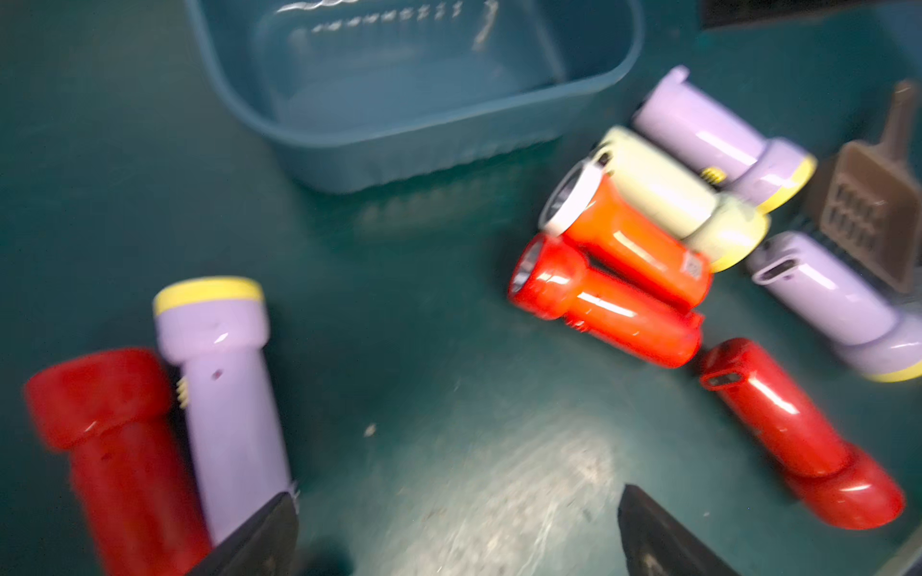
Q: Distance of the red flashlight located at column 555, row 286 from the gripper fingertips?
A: About 12.1 centimeters
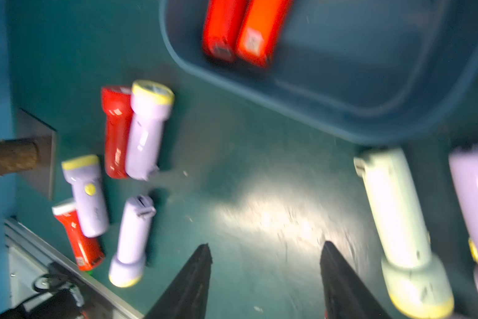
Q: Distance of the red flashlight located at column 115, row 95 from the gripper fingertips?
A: About 27.7 centimeters
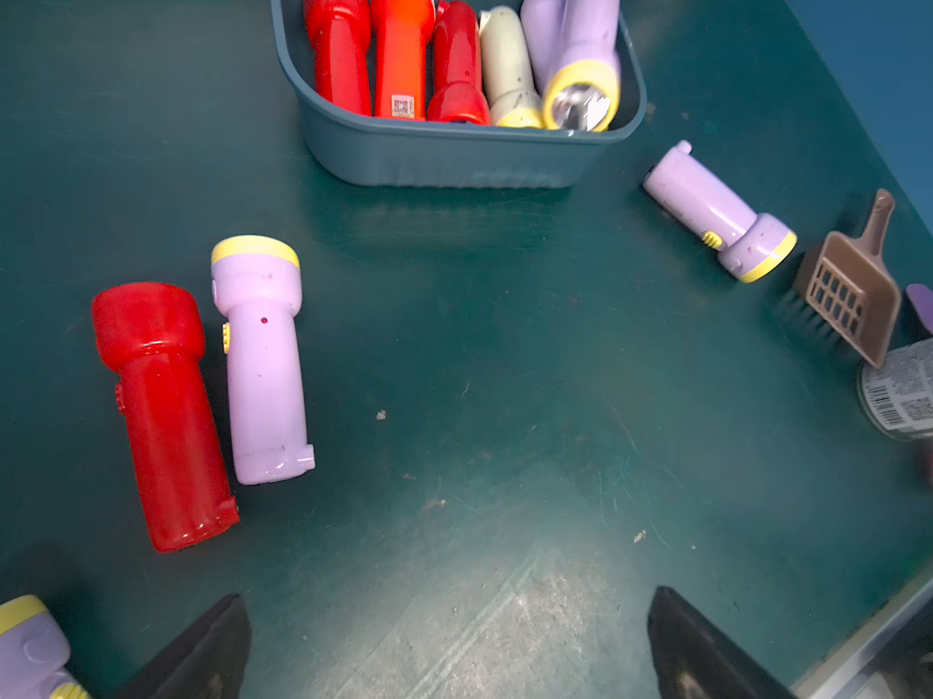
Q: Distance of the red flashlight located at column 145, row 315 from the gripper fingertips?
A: About 18.2 centimeters
